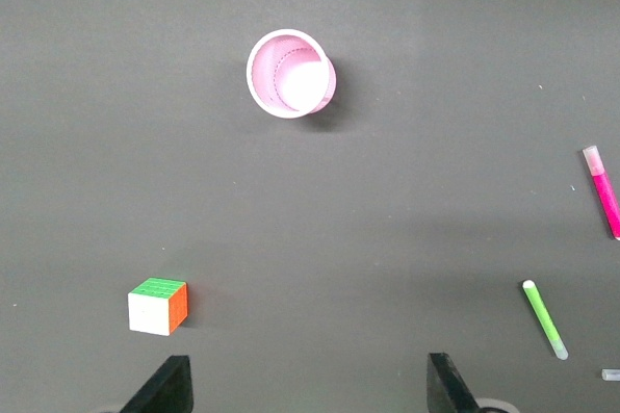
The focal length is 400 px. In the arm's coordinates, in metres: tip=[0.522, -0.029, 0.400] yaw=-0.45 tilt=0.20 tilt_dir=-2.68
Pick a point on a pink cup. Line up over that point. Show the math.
Pink cup: at (289, 70)
Going straight down, the gripper lands at: (364, 201)
Gap right in the picture ~ -0.089 m
Gap up in the picture ~ 0.169 m
Picture right, in the arm's axes = (cos(yaw), sin(yaw)) = (cos(-0.45), sin(-0.45)) = (0.900, -0.435)
Picture up, in the arm's axes = (-sin(yaw), cos(yaw)) = (0.435, 0.900)
Move = gap right * picture right + gap up * picture up = -0.089 * (0.900, -0.435) + 0.169 * (0.435, 0.900) = (-0.007, 0.191) m
New position = tip + move = (0.522, -0.029) + (-0.007, 0.191) = (0.515, 0.162) m
Length of the move = sqrt((-0.007)**2 + 0.191**2) = 0.191 m
Lined up before the move (within 0.02 m)? 0.191 >= 0.02, so no
